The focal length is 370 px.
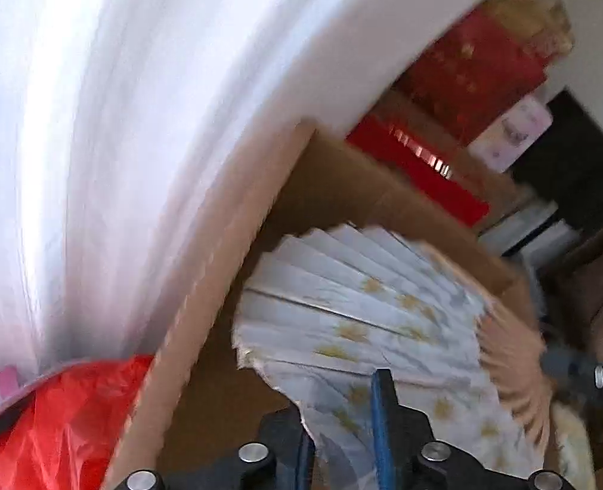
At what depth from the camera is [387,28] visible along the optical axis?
0.181m

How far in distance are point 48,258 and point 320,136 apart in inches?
7.97

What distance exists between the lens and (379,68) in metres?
0.212

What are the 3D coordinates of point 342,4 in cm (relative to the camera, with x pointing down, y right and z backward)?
(-12.7, 1.7, -16.2)

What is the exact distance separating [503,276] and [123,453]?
0.302 metres

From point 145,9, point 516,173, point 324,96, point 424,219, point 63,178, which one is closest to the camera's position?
point 145,9

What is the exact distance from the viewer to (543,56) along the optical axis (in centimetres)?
44.7

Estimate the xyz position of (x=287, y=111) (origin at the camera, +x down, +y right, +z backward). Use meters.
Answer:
(-0.086, -0.011, -0.228)

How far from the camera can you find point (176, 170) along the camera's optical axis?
0.577ft

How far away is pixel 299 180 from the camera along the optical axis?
26.9 cm

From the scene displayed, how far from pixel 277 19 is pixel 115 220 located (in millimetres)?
142

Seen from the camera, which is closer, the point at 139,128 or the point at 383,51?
the point at 139,128

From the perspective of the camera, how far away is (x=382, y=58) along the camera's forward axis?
0.204m

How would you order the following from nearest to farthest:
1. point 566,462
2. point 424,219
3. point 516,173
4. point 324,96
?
point 324,96 → point 424,219 → point 566,462 → point 516,173

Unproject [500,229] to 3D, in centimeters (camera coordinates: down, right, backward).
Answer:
(-6.3, 62.8, -105.1)

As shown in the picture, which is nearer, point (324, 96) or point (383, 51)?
point (383, 51)

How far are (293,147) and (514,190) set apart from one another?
0.571 metres

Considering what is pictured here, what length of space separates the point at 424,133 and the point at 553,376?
46.5cm

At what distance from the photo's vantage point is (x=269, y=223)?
0.300 metres

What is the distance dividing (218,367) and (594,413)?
0.829 m

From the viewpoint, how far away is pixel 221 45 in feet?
0.428

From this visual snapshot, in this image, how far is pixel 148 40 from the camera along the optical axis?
0.401 feet

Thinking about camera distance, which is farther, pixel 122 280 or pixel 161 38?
pixel 122 280
